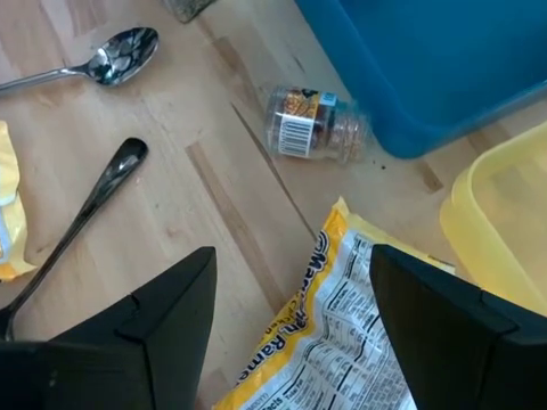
<question>distance camera pixel (143, 305)
A rough figure will do. Answer in a sentence.</question>
<answer>Seen from the camera, pixel (143, 305) lies at a depth of 70 mm.</answer>
<question>distance camera pixel (536, 276)
A rough figure will do. Answer in a sentence.</question>
<answer>Seen from the camera, pixel (536, 276) lies at a depth of 219 mm.</answer>
<question>distance camera pixel (327, 173)
A rough figure will do. Answer in a sentence.</question>
<answer>Seen from the camera, pixel (327, 173) lies at a depth of 242 mm.</answer>
<question>distance camera pixel (335, 295)
A rough figure will do. Answer in a sentence.</question>
<answer>Seen from the camera, pixel (335, 295) lies at a depth of 183 mm.</answer>
<question>distance camera pixel (225, 334)
A rough figure will do. Answer in a sentence.</question>
<answer>Seen from the camera, pixel (225, 334) lies at a depth of 224 mm.</answer>
<question>distance camera pixel (163, 161)
A rough figure will do. Answer in a sentence.</question>
<answer>Seen from the camera, pixel (163, 161) lies at a depth of 253 mm.</answer>
